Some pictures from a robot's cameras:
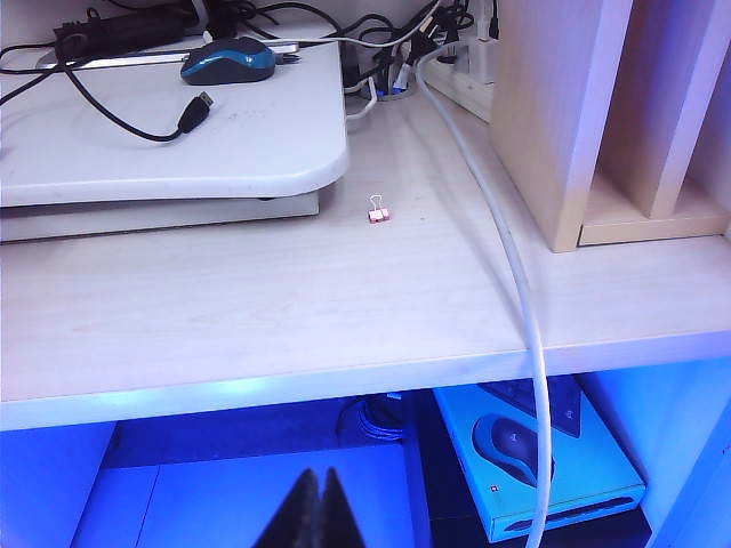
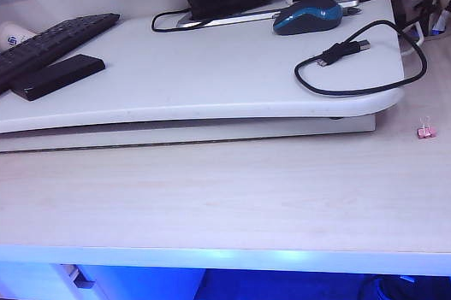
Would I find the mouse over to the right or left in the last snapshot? right
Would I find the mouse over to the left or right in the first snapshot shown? left
